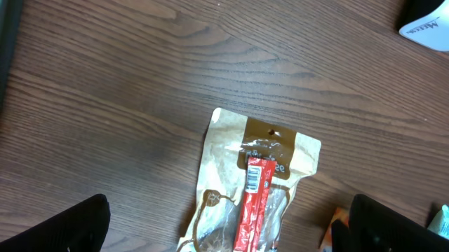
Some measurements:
(1) Which direction and how far sideways to align the fingertips with the small barcode at (253, 176)?
(a) left by 3.3 centimeters (b) right by 3.3 centimeters
Solution: b
(2) How much approach distance remains between the fingertips and the small barcode at (253, 176)?
(a) 6.5 centimeters (b) 14.1 centimeters
Solution: b
